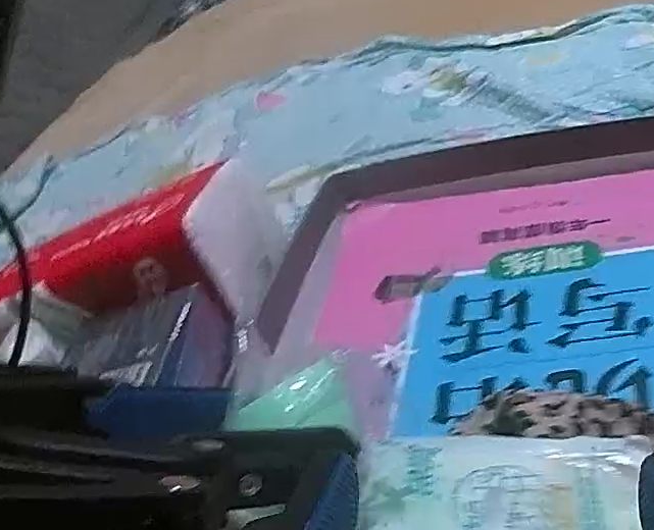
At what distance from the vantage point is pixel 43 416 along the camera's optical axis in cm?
17.3

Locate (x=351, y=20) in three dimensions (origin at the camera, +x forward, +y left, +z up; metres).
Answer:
(0.741, -0.018, 0.300)

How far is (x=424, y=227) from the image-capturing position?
31.6 centimetres

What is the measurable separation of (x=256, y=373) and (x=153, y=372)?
5.3 centimetres

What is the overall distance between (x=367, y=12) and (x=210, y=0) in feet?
2.593

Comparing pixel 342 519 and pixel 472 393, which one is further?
pixel 472 393

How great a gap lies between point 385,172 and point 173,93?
21.78 inches

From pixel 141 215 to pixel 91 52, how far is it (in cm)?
111.2

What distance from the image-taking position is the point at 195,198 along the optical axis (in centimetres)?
27.2

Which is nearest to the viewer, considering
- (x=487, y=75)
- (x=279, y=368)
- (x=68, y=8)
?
(x=279, y=368)

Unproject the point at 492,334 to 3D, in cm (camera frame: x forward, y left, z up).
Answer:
(24.5, -6.6, -2.8)

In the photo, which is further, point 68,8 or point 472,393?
point 68,8

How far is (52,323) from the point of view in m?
0.291

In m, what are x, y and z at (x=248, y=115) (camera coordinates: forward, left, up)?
(0.601, 0.081, 0.143)

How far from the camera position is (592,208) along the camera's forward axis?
0.279 metres

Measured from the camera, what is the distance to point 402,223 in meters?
0.326

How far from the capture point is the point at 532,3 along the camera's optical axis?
0.570 metres

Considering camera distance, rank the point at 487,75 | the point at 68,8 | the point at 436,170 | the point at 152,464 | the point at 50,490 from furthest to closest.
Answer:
the point at 68,8 > the point at 487,75 > the point at 436,170 > the point at 152,464 > the point at 50,490

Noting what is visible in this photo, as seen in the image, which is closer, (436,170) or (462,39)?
(436,170)

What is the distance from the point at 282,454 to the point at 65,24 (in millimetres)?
1291

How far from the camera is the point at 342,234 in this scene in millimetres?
336

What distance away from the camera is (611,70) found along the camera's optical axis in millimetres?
397

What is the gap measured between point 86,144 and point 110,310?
60.9cm
